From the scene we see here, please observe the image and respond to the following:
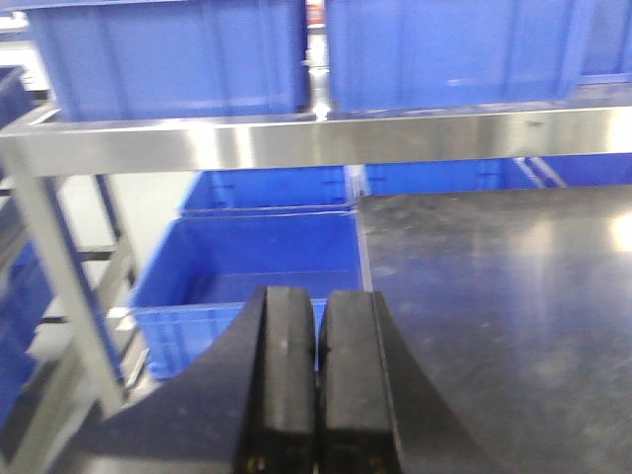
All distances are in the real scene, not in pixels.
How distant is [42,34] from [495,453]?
641mm

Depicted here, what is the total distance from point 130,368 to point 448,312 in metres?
0.694

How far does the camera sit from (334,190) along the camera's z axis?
1.475m

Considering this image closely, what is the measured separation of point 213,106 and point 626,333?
1.687 feet

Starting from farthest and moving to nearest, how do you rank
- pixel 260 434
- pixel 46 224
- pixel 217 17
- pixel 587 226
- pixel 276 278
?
pixel 276 278 → pixel 46 224 → pixel 217 17 → pixel 587 226 → pixel 260 434

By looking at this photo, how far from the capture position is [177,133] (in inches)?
24.17

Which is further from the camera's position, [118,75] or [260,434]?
[118,75]

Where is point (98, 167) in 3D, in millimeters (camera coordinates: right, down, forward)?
(-269, -62, 637)

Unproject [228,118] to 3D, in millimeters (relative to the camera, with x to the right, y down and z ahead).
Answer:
(-100, -125, 637)

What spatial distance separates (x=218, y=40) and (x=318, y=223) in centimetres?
59.5

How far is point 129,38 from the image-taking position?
1.978ft

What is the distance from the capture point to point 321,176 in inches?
56.86

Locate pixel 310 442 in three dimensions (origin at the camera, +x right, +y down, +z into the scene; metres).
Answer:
(0.001, 0.037, 0.078)

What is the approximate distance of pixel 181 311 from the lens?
0.853 meters

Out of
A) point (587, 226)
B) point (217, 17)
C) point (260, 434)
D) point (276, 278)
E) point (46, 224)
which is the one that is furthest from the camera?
point (276, 278)

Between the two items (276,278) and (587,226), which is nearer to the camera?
(587,226)

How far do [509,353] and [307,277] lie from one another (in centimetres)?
80.2

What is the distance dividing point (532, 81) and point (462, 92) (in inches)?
3.50

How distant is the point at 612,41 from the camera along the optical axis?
0.707 meters

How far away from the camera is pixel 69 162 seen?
2.083ft

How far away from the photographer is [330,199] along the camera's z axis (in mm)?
1485

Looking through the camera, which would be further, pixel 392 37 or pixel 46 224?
pixel 46 224

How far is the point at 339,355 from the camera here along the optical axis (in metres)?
0.092
